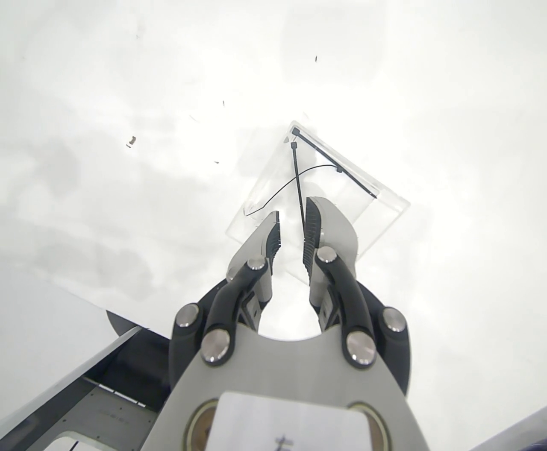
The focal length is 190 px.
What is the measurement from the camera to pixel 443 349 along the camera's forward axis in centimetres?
20.7

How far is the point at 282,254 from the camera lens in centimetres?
19.0

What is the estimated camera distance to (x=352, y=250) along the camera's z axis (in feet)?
0.276

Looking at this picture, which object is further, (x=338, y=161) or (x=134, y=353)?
(x=134, y=353)

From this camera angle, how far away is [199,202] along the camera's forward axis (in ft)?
0.593

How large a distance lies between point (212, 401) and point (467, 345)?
0.275 meters

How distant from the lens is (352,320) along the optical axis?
6.1 centimetres

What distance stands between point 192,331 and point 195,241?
14.4 cm

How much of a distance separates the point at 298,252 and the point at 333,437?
145 millimetres

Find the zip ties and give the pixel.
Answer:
(298,179)

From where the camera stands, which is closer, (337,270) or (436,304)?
(337,270)

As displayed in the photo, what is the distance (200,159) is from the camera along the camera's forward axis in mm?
168

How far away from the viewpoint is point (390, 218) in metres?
0.169

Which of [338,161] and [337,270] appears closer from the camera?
[337,270]

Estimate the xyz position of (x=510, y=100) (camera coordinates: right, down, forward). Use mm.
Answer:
(157, -79, 134)

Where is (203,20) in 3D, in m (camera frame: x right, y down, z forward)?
(-0.062, -0.137, 0.137)

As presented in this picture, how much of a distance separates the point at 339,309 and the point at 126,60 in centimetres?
22.5

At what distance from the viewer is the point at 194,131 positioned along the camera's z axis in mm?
161
